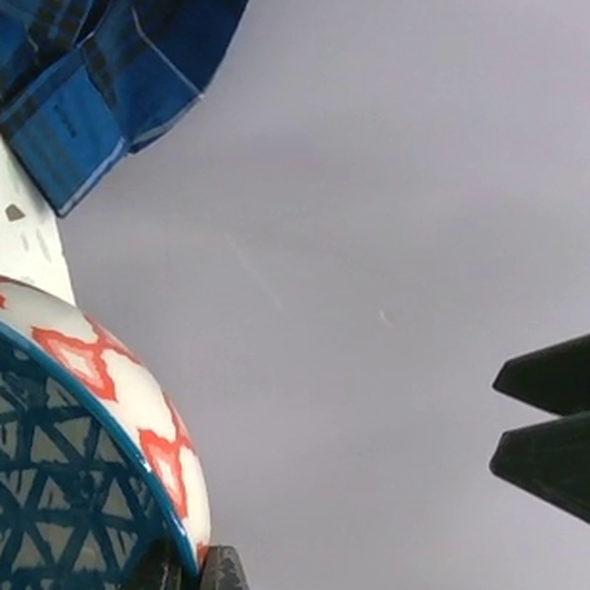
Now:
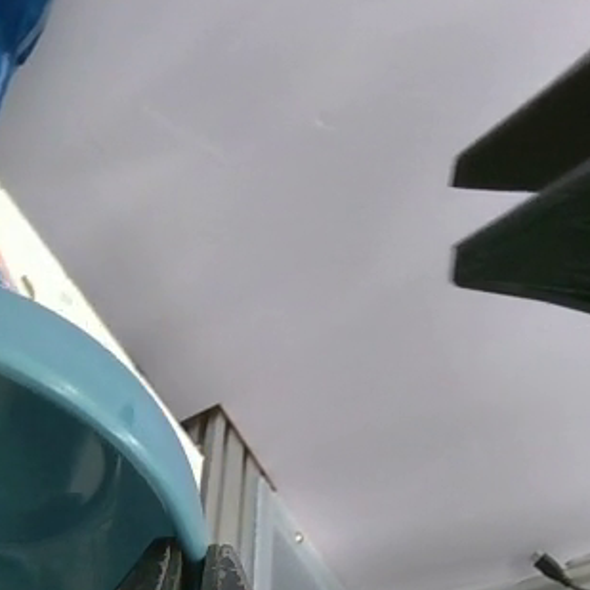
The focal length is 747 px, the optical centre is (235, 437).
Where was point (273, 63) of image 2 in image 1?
[365, 249]
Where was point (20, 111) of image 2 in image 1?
[108, 189]
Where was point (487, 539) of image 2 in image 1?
out of view
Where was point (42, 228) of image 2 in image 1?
[80, 302]
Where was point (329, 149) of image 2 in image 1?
[383, 344]
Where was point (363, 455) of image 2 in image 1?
out of view
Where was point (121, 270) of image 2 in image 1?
hidden
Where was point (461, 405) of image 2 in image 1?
out of view
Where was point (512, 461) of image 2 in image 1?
out of view
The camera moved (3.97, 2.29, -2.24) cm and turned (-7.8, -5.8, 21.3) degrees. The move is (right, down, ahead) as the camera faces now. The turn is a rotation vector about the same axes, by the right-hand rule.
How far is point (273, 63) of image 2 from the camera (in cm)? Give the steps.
Match in image 1: (365, 249)
Lens distortion: small
Corrected for the turn = (365, 249) rotated by (7.8, 5.8, -21.3) degrees = (348, 82)
Shift in x = 348 - 273 = 75 px
Pixels from centre = 348 - 235 = 113 px
Depth = (focal length * move right - pixels from centre * move ahead) / shift = (747 * 3.97 - 113 * (-2.24)) / 75 = (2965.59 - (-253.12)) / 75 = 3218.71 / 75 = 42.9 cm
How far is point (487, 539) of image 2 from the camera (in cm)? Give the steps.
Match in image 1: out of view, so can't triangulate
Estimated depth ~ 65.1 cm
